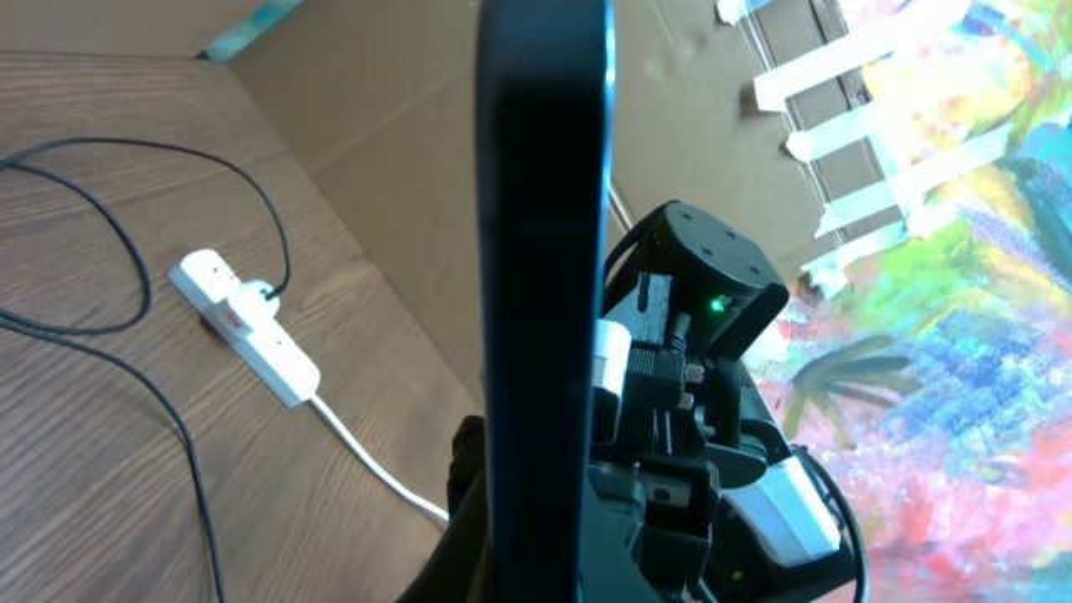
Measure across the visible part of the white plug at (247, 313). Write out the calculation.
Physical size ~ 20.4 cm
Opposite edges: (192, 253), (315, 387)
Apparent size = sqrt((315 - 192)**2 + (387 - 253)**2) = 182 px
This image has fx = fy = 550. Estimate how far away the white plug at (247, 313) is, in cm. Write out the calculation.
Depth = focal length * physical size / apparent size = 550 * 20.4 / 182 = 61.6 cm
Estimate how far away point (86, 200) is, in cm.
53.7
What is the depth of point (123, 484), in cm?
44.5
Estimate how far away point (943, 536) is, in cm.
118.9
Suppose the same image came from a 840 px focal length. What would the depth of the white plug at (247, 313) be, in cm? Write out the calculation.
Depth = focal length * physical size / apparent size = 840 * 20.4 / 182 = 94.2 cm
